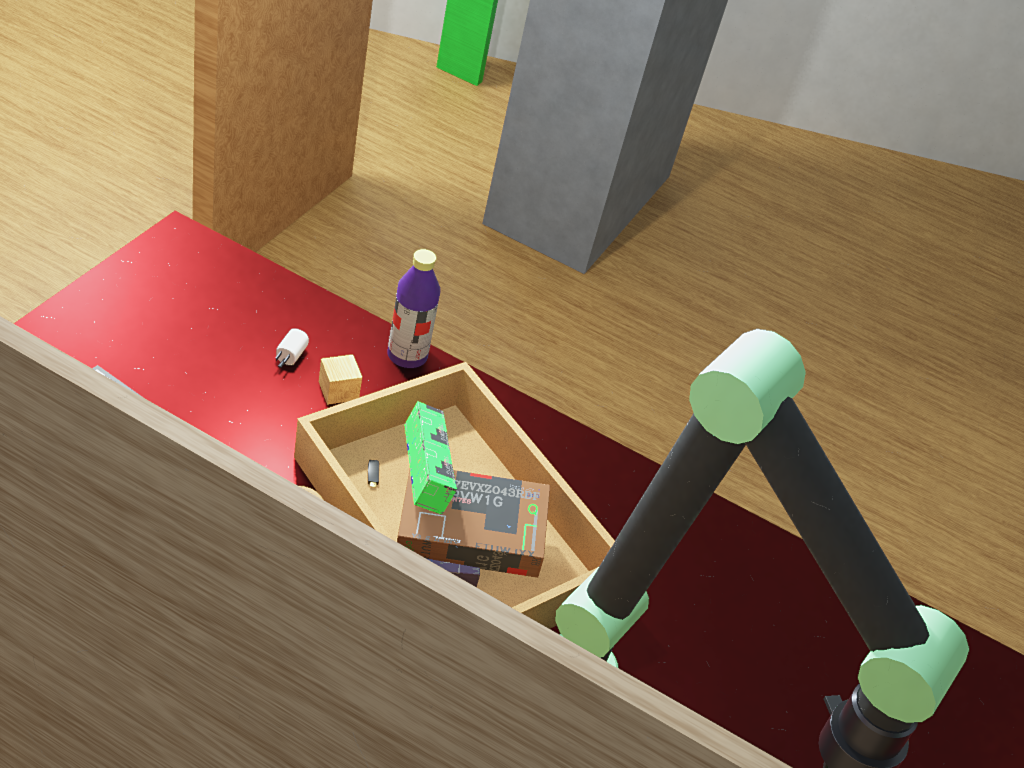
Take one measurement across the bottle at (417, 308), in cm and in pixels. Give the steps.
True span: about 5.8 cm
Edge pixels: (395, 305), (436, 312)
Span in the image = sqrt((436 - 395)^2 + (312 - 305)^2) = 42 px
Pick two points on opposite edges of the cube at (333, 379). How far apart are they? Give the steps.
True span: about 6.1 cm
Edge pixels: (319, 382), (361, 376)
Span in the image = sqrt((361 - 319)^2 + (382 - 376)^2) = 42 px
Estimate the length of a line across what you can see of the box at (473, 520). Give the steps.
True span: about 17.8 cm
Edge pixels: (402, 509), (545, 531)
Span in the image = sqrt((545 - 402)^2 + (531 - 509)^2) = 145 px
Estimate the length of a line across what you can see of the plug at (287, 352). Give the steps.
True span: about 5.8 cm
Edge pixels: (278, 365), (303, 332)
Span in the image = sqrt((303 - 278)^2 + (365 - 332)^2) = 41 px
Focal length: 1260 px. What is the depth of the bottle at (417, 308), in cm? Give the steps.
Distance from the camera = focal length * true span / span in the image = 1260 * 5.8 / 42 = 174.0 cm
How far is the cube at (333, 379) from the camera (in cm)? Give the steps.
Distance from the camera = focal length * true span / span in the image = 1260 * 6.1 / 42 = 183.0 cm
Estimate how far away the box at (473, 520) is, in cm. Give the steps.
Distance from the camera = focal length * true span / span in the image = 1260 * 17.8 / 145 = 154.7 cm
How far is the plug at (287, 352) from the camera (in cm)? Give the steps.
Distance from the camera = focal length * true span / span in the image = 1260 * 5.8 / 41 = 178.2 cm
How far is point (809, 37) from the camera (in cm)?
373.8
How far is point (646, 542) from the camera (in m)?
1.256
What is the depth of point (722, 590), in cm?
163.9
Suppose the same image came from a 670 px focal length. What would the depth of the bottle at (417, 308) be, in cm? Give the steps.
Distance from the camera = focal length * true span / span in the image = 670 * 5.8 / 42 = 92.5 cm
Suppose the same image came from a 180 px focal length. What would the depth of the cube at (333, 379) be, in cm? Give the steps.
Distance from the camera = focal length * true span / span in the image = 180 * 6.1 / 42 = 26.1 cm
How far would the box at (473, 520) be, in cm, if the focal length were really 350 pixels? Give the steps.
Distance from the camera = focal length * true span / span in the image = 350 * 17.8 / 145 = 43.0 cm
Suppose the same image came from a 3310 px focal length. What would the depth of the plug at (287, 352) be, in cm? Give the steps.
Distance from the camera = focal length * true span / span in the image = 3310 * 5.8 / 41 = 468.2 cm
